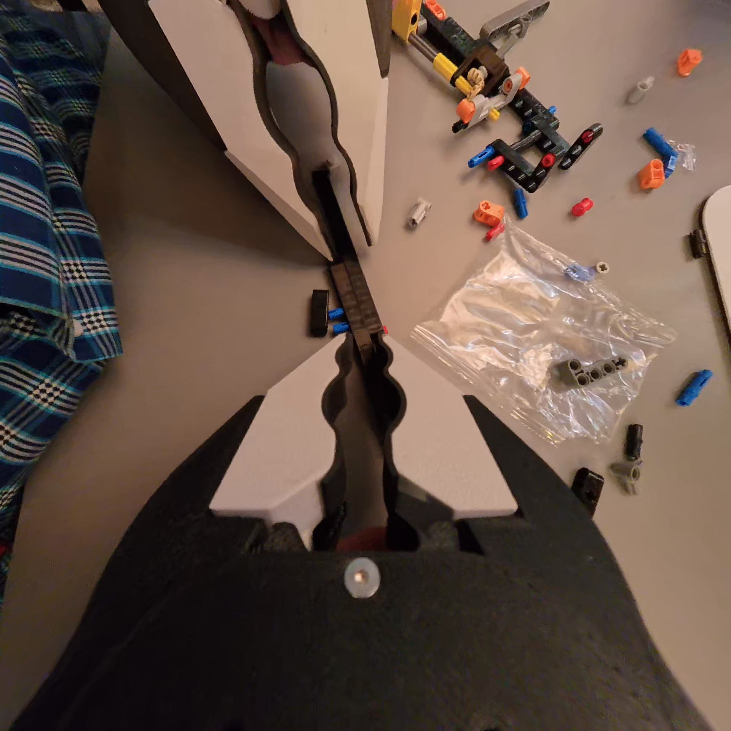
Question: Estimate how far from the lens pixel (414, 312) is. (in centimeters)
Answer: 16.4 centimeters

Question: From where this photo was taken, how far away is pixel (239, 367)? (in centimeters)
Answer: 15.4 centimeters

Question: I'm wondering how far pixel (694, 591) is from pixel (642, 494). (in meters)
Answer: 0.046 meters

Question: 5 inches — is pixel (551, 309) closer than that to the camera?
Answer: no

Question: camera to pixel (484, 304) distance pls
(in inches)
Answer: 6.6 inches

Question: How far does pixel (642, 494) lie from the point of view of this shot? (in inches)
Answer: 5.9 inches

